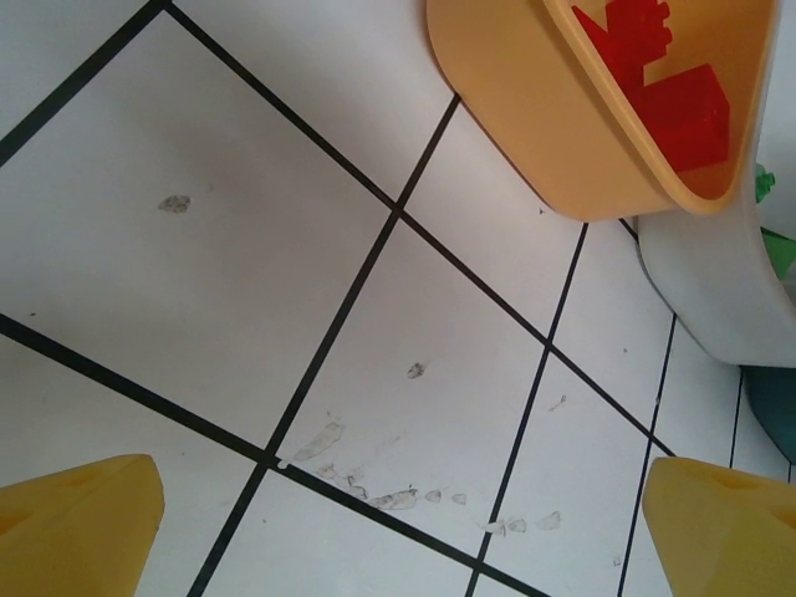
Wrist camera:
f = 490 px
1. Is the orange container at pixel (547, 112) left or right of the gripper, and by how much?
5.6 cm right.
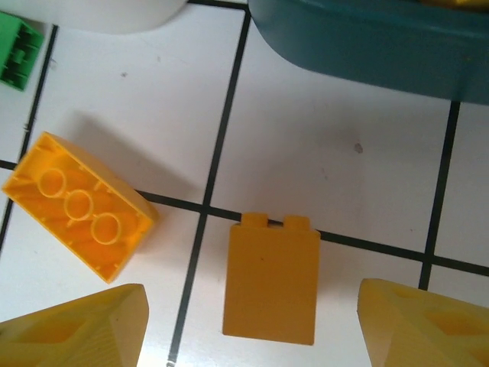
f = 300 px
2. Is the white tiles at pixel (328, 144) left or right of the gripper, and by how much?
3.6 cm right.
